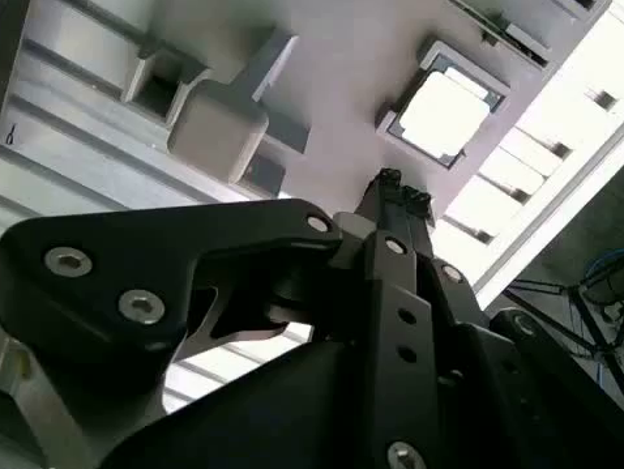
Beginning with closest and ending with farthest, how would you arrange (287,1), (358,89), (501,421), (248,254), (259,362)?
1. (501,421)
2. (248,254)
3. (287,1)
4. (358,89)
5. (259,362)

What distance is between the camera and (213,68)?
31.8 centimetres

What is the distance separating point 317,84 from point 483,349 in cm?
25.2

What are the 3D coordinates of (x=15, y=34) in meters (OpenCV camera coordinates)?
(-0.168, -0.113, 0.307)

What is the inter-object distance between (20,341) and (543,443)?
7.8 centimetres

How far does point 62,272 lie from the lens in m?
0.07

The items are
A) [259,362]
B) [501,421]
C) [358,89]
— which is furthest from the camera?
[259,362]

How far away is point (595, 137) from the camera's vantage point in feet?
1.06

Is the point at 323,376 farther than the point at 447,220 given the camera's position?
No

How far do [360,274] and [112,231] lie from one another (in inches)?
1.93

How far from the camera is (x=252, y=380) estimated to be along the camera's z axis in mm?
76

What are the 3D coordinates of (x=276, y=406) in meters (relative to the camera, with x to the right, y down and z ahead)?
(-0.005, 0.024, 0.072)

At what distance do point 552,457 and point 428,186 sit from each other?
283 mm

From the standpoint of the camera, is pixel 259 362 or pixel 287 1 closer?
pixel 287 1

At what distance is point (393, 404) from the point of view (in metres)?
0.07

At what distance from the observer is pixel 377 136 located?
33.0cm

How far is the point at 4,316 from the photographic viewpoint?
0.08 meters

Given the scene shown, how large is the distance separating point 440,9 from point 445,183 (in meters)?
0.11

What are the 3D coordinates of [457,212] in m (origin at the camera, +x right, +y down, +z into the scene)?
(0.103, -0.016, 0.361)

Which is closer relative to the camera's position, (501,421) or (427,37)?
(501,421)

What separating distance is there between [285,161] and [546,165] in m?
0.17

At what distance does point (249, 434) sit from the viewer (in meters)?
0.07

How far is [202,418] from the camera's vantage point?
0.216 ft
